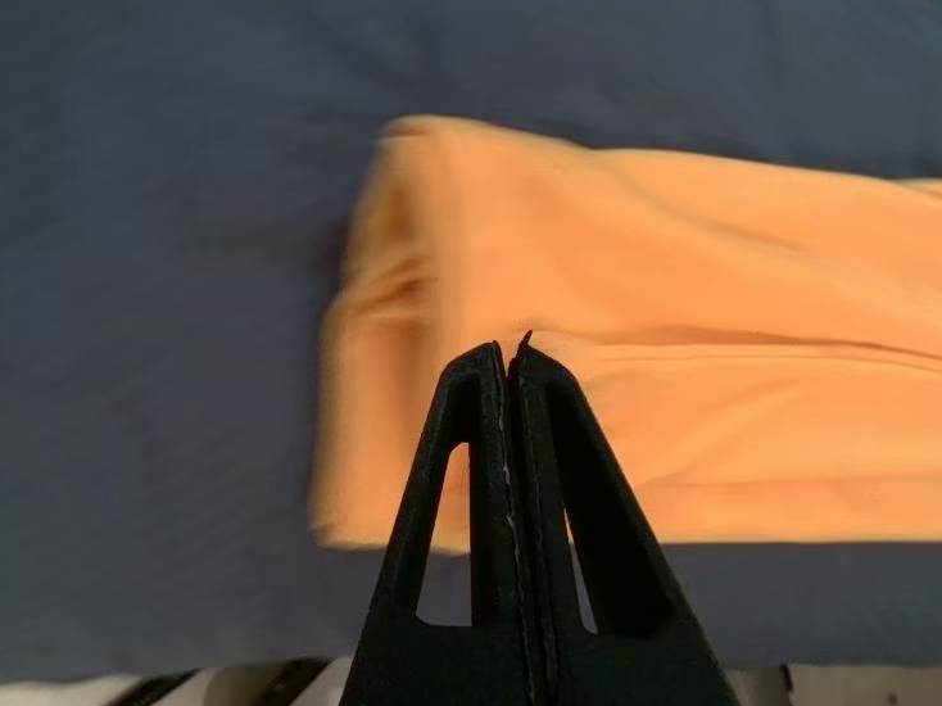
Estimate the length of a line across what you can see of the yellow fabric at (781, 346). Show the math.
Physical size ≈ 12.7 cm
Opposite edges: (781, 168), (781, 539)
Size in pixels = 539 − 168 = 371 px
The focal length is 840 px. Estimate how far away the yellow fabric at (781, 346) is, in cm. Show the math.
Distance from the camera = focal length × physical size / size in pixels = 840 × 12.7 / 371 = 28.8 cm
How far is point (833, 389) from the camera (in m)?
0.280
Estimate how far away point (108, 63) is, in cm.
22.9
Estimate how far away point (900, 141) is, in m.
0.316
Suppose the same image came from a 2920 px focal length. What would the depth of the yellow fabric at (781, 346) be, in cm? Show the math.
Distance from the camera = focal length × physical size / size in pixels = 2920 × 12.7 / 371 = 100.0 cm
